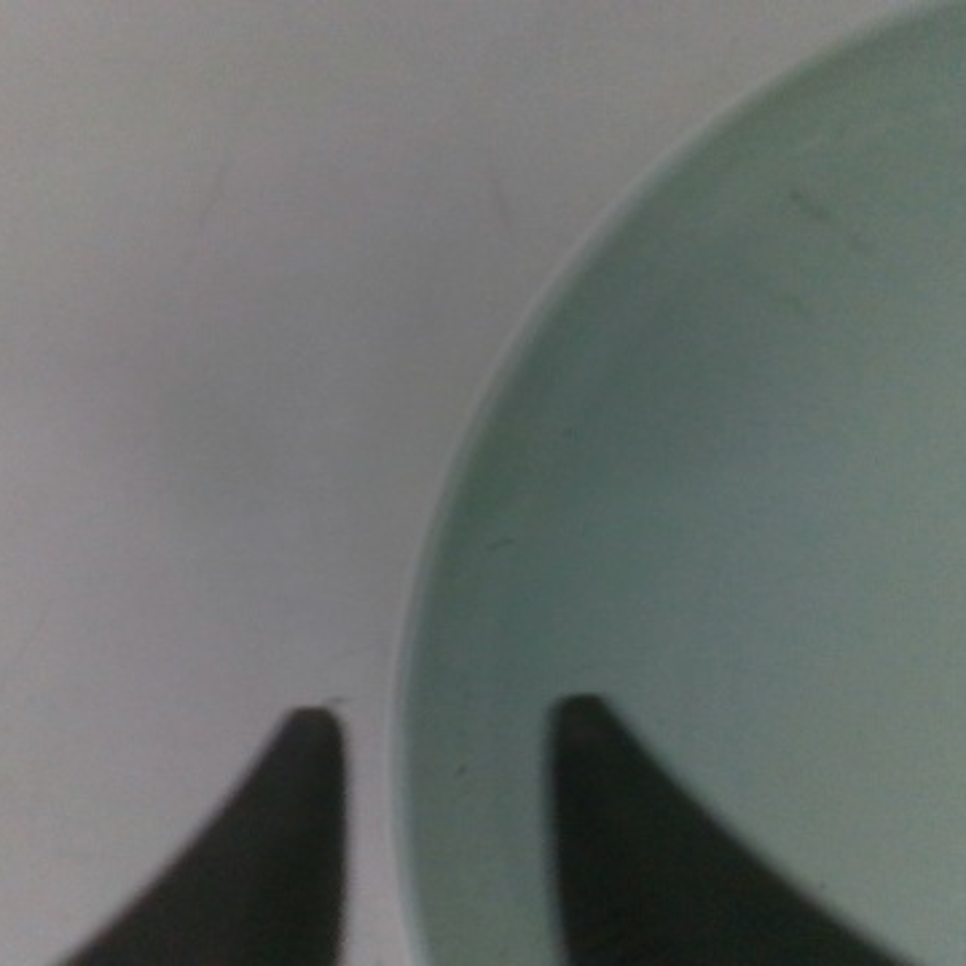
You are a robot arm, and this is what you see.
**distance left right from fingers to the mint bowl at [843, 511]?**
Probably 55 millimeters right.

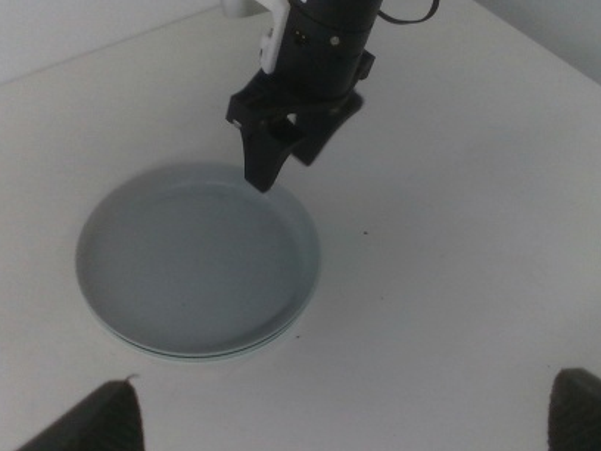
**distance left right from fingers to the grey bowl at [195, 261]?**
Probably 106 millimeters left.

